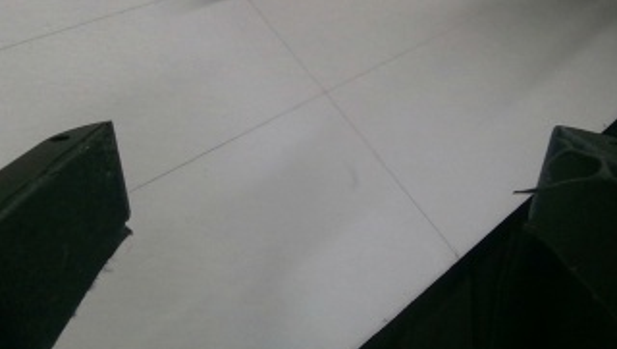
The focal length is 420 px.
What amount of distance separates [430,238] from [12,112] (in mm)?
196

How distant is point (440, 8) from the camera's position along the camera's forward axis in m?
0.279

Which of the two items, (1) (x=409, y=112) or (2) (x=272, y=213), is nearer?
(2) (x=272, y=213)

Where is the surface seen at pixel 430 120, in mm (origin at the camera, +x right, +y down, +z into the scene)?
(68, -30, 234)

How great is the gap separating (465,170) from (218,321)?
0.147m

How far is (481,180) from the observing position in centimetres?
22.5

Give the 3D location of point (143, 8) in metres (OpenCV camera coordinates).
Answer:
(-0.087, -0.087, 0.218)

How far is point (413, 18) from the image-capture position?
268 mm

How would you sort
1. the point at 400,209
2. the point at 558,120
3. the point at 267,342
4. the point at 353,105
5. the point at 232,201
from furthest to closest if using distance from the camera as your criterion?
the point at 558,120 → the point at 353,105 → the point at 400,209 → the point at 232,201 → the point at 267,342

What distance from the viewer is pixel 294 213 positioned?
0.621ft

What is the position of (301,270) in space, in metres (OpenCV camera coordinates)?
(-0.003, 0.041, 0.178)

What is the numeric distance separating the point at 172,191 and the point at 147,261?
1.23 inches

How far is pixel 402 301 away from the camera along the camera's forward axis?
0.603ft

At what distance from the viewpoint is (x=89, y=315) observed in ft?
0.493

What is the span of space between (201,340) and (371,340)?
69 mm

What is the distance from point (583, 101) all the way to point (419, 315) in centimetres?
19.4

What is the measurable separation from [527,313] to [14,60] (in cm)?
26.2

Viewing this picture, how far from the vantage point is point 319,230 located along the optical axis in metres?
0.189

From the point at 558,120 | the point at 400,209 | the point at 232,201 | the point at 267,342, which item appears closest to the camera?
the point at 267,342

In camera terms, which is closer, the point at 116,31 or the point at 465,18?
the point at 116,31

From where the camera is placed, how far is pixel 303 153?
0.204 metres

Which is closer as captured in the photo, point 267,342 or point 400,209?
point 267,342

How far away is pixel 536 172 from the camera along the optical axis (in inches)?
9.36
